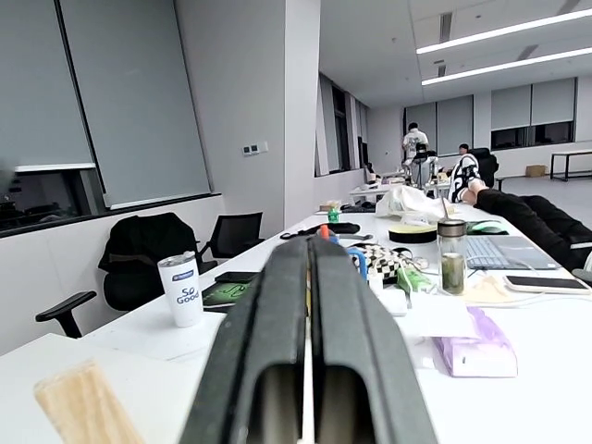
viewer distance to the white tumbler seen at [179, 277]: 68cm
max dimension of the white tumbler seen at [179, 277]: 18cm
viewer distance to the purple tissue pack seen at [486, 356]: 44cm
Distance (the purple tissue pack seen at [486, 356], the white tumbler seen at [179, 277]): 64cm
